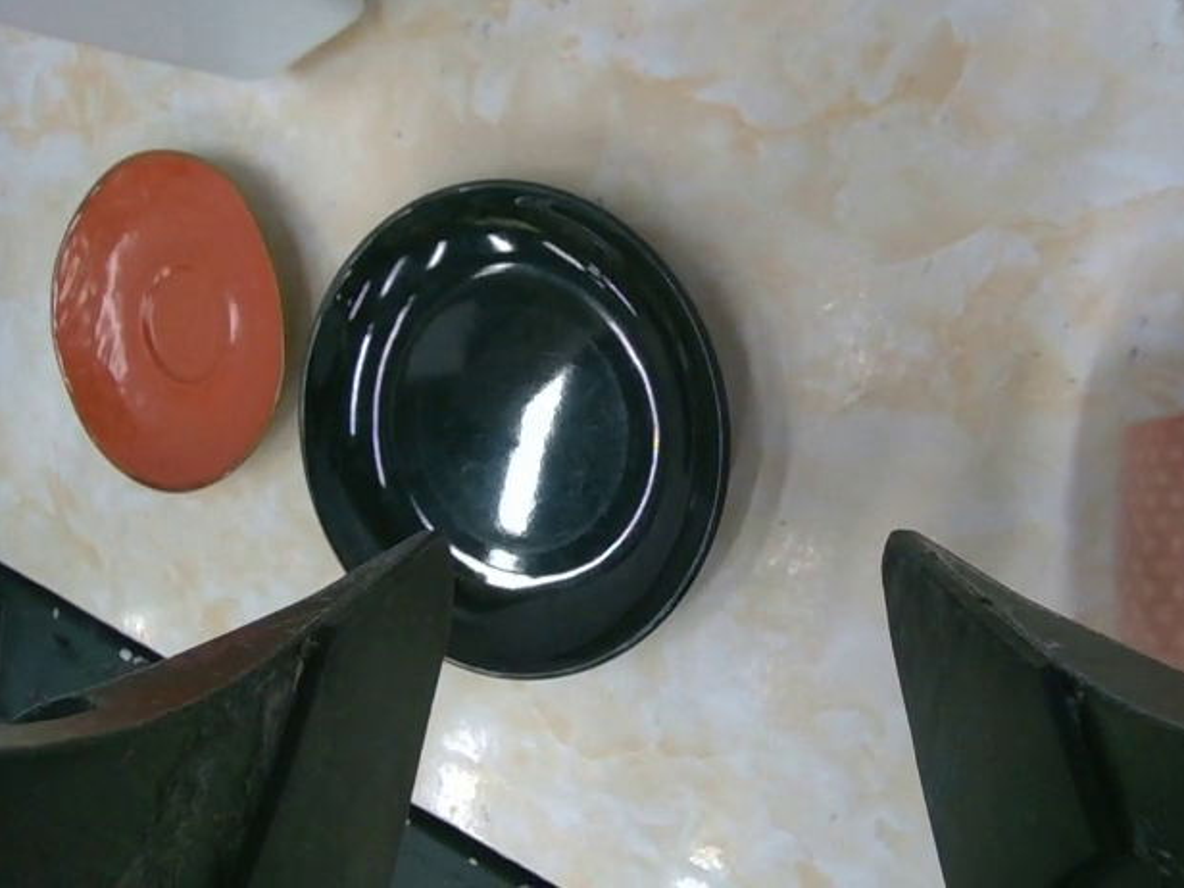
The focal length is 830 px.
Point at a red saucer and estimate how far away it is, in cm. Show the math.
Position in the image: (166, 302)
Edge pixels: (168, 150), (168, 489)
Span in pixels = 489 − 150 = 339 px
Actual span ≈ 12.1 cm
Depth = focal length × actual span / span in pixels = 830 × 12.1 / 339 = 29.6 cm
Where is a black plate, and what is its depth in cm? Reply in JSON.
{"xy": [518, 412], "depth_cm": 26.0}
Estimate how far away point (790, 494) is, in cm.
23.8
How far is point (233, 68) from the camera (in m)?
0.26
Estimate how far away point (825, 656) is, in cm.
23.9
